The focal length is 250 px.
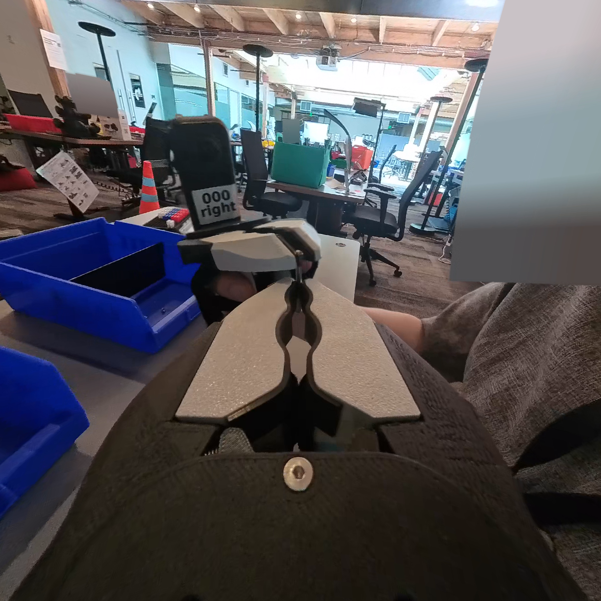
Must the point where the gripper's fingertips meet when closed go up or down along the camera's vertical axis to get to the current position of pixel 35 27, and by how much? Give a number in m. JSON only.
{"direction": "up", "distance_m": 4.130}

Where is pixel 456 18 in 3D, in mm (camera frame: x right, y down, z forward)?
(1891, -3416, 3055)

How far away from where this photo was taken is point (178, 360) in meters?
0.080

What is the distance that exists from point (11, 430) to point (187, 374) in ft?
1.095

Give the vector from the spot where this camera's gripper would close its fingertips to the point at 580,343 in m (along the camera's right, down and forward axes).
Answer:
(0.194, 0.039, 0.030)

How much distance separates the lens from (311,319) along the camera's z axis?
99 mm

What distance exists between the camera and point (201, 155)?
0.654ft

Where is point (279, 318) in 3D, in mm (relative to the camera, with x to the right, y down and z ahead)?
(-8, 7, 97)

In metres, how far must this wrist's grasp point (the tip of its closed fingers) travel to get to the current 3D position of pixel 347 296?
0.432

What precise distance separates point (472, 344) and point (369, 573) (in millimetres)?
317

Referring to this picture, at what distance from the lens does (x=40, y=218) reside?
2.559 meters

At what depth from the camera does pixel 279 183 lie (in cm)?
197.3

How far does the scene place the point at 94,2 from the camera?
496.0 cm

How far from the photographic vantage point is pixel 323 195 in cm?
185.3

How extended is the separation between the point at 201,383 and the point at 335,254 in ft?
2.368

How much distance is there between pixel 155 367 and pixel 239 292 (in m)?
0.257

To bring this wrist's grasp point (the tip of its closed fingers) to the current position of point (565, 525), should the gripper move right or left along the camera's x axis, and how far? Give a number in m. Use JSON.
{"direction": "right", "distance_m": 0.161}

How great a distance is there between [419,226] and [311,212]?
2401 millimetres

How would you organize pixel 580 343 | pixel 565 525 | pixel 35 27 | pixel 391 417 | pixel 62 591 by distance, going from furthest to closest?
pixel 35 27, pixel 580 343, pixel 565 525, pixel 391 417, pixel 62 591

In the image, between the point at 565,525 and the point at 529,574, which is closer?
the point at 529,574

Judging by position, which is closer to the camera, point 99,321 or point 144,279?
point 99,321

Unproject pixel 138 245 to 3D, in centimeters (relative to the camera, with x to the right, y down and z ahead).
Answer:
(-33.3, -11.3, 51.7)

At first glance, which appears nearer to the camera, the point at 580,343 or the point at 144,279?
the point at 580,343

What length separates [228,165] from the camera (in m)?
0.213

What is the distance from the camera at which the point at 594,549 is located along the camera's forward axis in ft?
0.456

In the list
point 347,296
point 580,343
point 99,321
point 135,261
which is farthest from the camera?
point 347,296

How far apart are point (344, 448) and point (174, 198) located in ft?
14.432
